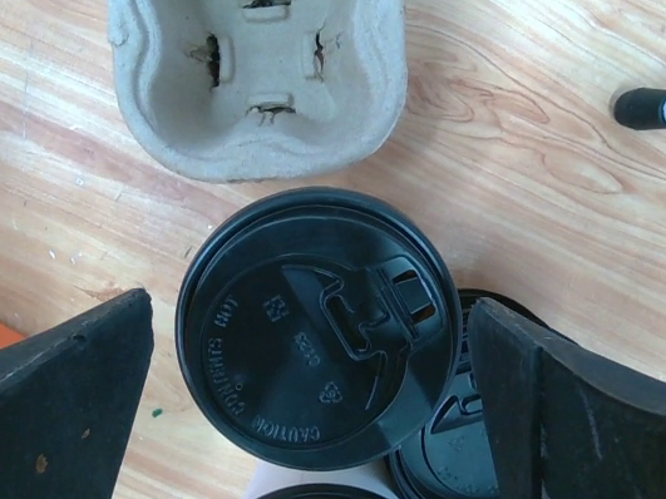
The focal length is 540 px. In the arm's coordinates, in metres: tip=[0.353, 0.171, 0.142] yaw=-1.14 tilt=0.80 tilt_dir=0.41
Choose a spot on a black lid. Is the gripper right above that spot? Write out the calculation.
Black lid: pixel (319, 310)
Where the gripper would land: (309, 303)
Offset right in the picture ≈ 0.003 m
Offset up in the picture ≈ -0.001 m
Picture right, in the arm's axes = (cos(yaw), sin(yaw)) = (cos(-1.14), sin(-1.14)) = (0.418, -0.909)
Picture up, in the arm's axes = (-sin(yaw), cos(yaw)) = (0.909, 0.418)
Move = offset right * picture right + offset up * picture up = 0.003 * (0.418, -0.909) + (-0.001) * (0.909, 0.418) = (0.000, -0.003) m
New position = tip + move = (0.353, 0.171) + (0.000, -0.003) = (0.353, 0.168) m
Distance to move = sqrt(0.000^2 + (-0.003)^2) = 0.003 m
Lined up (within 0.02 m)? 0.003 < 0.02, so yes
